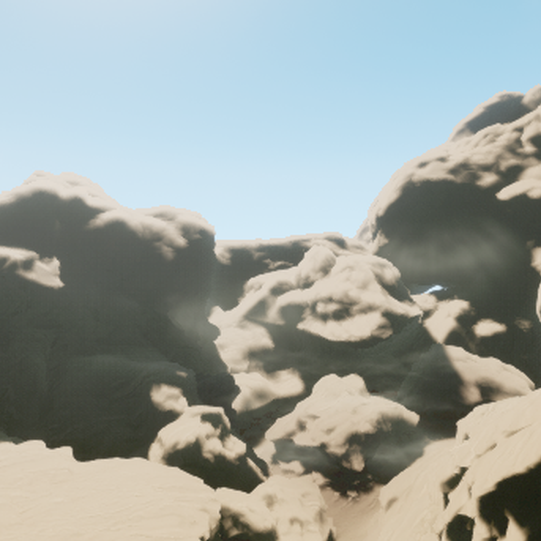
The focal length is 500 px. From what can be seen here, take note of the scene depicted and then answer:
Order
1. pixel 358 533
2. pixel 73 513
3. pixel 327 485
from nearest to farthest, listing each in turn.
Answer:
1. pixel 73 513
2. pixel 358 533
3. pixel 327 485

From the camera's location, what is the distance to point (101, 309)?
2834 inches

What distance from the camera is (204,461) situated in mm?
54074

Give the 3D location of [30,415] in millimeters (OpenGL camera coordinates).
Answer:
(-23254, -13681, -58408)

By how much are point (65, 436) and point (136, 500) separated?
762 inches

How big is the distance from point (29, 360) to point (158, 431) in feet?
50.7

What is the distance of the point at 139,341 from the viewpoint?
2930 inches

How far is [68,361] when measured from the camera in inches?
2574

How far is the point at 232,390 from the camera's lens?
74.2m

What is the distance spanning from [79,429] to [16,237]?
26863 millimetres

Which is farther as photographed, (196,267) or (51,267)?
(196,267)

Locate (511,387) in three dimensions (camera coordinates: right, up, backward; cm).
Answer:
(3789, -1780, -7767)

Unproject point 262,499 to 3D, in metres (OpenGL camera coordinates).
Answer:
(-0.09, -20.58, -51.84)

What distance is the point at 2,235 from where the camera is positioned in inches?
2735

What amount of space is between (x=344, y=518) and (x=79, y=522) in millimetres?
29243

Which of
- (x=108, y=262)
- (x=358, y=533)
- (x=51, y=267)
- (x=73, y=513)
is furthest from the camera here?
(x=108, y=262)

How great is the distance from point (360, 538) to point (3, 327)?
44.2 metres

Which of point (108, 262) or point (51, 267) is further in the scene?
point (108, 262)

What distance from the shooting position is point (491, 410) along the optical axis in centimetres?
6048

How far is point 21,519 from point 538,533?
33050mm

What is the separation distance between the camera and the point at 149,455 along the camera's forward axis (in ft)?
187

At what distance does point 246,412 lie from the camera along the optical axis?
83561mm

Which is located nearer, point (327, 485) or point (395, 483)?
point (395, 483)
